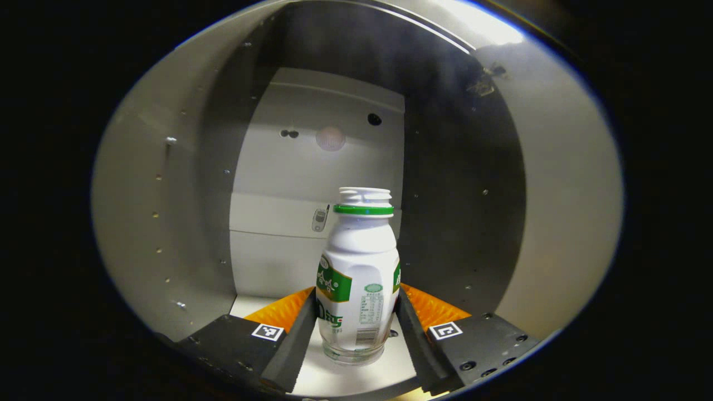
the surface at x=306, y=331 z-depth:
8.4 centimeters.
more remote of the white bottle near x=356, y=278 and the surface at x=283, y=184:
The surface at x=283, y=184.
the surface at x=251, y=181 observed depth:
28.5 centimeters.
point-to-point distance the white bottle near x=356, y=278–the surface at x=305, y=203:
24.8 centimeters.
depth of the surface at x=255, y=186:
28.8 centimeters.
camera range to the surface at x=305, y=203:
31.8 centimeters.
